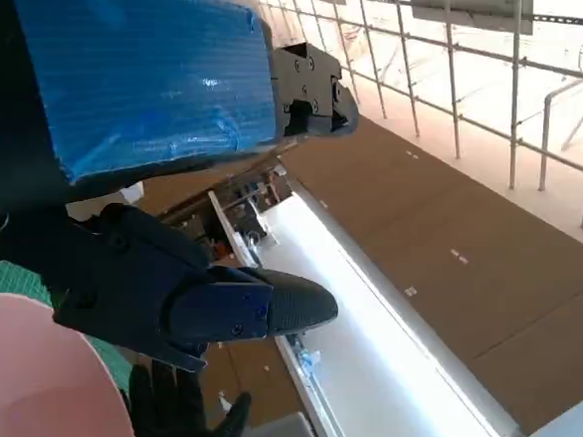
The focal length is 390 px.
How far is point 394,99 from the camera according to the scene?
399.5cm

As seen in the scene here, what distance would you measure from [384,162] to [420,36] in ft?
4.07

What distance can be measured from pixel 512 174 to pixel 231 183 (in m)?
2.26

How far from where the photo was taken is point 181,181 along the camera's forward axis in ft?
11.92

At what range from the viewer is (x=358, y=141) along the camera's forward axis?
3452 millimetres

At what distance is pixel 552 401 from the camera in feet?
5.38

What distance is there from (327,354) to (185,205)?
6.036 feet

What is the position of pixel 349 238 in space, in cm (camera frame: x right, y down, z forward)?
(40.7, 13.9, 275.2)

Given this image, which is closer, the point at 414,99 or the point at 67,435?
the point at 67,435

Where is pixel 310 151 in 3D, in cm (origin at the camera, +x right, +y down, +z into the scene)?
(17.8, -61.4, 360.3)

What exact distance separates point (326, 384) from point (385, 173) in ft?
5.35

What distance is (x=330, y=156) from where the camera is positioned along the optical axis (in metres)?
3.44

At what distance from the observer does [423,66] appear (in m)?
3.55

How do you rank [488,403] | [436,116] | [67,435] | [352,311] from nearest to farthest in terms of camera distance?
[67,435], [488,403], [352,311], [436,116]

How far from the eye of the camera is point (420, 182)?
9.298 ft

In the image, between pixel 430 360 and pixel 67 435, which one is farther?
pixel 430 360

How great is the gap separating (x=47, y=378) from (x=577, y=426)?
100.8cm

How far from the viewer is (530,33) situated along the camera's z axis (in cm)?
253.5

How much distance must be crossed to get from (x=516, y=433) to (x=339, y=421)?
78.7 centimetres

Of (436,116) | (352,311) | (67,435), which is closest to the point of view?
(67,435)

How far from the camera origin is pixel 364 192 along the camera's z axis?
9.732 ft

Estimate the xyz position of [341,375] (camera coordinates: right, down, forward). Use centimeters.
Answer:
(27.8, 87.1, 217.1)
